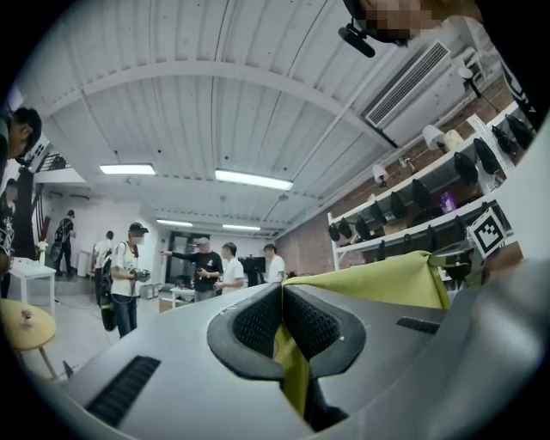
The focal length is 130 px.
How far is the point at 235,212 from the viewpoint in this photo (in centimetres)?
391.2

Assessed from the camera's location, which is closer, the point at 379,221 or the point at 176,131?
the point at 379,221

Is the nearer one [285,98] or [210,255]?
[285,98]

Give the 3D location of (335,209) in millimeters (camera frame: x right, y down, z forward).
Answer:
(1206, -216, 2634)

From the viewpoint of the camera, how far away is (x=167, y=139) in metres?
1.374

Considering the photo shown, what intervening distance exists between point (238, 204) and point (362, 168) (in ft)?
9.854

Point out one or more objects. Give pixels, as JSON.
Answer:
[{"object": "cloth", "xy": [387, 279]}]

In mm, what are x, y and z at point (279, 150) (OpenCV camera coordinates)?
(16, -1042, 1844)

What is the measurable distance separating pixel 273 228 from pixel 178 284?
331.7cm

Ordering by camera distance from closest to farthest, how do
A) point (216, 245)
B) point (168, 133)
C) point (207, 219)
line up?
point (168, 133) < point (207, 219) < point (216, 245)

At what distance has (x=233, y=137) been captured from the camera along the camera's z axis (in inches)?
61.41

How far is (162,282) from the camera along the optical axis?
12.002ft

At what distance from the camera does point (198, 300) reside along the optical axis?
5.175ft

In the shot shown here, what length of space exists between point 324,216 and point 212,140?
2.670 metres

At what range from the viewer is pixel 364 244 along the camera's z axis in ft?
4.134

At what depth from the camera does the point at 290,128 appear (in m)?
1.493

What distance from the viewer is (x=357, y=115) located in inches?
46.45

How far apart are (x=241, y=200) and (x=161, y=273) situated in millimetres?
4314
